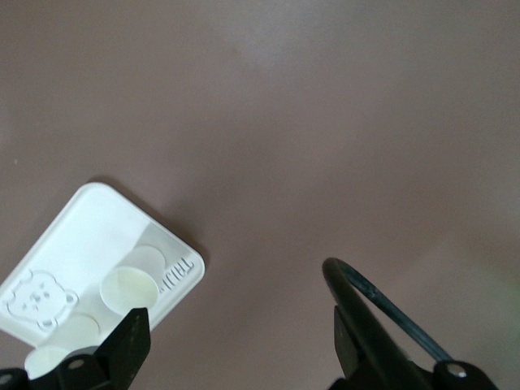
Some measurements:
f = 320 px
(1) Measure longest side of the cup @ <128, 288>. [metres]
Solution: Probably 0.102 m.
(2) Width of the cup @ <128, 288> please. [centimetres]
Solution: Looks like 6.9 cm.
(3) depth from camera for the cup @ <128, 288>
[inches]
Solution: 16.3 in.
